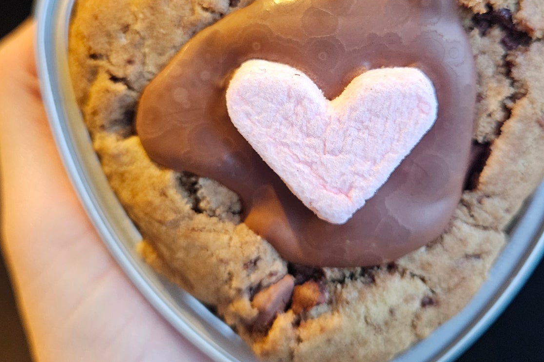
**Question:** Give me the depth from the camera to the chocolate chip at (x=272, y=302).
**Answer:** About 12 centimeters

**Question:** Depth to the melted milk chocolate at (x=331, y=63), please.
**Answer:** About 11 centimeters

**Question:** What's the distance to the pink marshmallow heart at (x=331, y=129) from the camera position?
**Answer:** About 11 centimeters

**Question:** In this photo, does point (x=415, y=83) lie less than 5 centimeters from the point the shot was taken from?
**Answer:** No

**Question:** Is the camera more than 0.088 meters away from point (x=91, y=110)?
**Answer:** Yes

